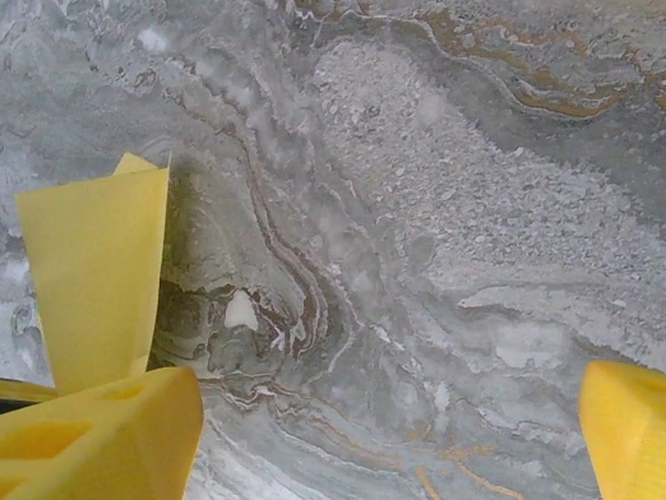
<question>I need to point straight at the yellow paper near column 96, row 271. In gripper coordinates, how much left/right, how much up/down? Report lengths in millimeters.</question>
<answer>The gripper should go 144 mm left and 65 mm down.</answer>
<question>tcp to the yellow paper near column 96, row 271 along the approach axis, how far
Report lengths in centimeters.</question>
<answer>Close to 13.9 cm.</answer>
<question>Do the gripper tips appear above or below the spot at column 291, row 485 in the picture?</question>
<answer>In the picture, the gripper tips are above the spot at column 291, row 485.</answer>
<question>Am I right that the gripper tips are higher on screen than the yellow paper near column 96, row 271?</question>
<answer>No.</answer>
